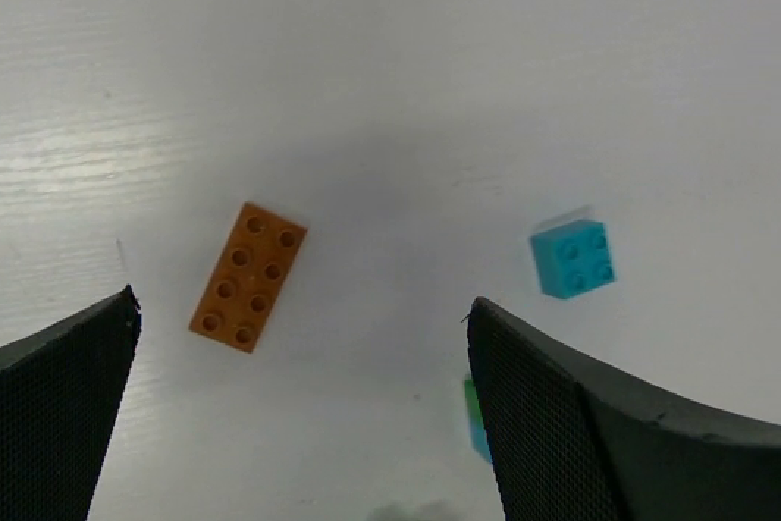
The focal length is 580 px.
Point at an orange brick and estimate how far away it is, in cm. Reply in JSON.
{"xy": [248, 275], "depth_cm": 26.2}
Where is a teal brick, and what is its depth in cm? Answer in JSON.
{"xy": [573, 257], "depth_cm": 28.1}
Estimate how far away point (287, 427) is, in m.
0.28
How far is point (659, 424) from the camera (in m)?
0.07
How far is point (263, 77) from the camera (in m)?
0.26
